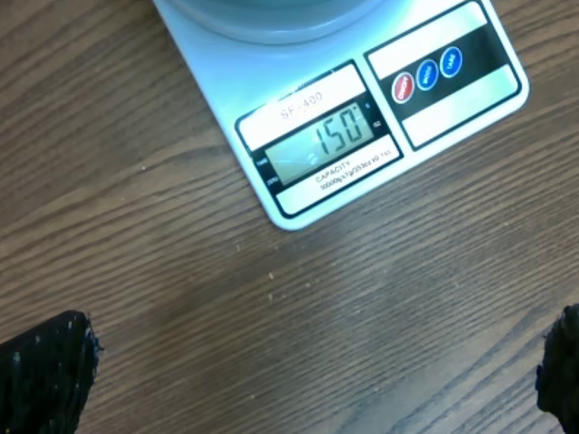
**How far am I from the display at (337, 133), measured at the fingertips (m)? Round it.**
0.15 m

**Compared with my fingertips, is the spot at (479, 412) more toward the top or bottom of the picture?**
bottom

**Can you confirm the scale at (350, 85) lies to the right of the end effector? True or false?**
true

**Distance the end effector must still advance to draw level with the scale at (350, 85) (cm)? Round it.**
16 cm

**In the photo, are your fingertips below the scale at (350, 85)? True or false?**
true

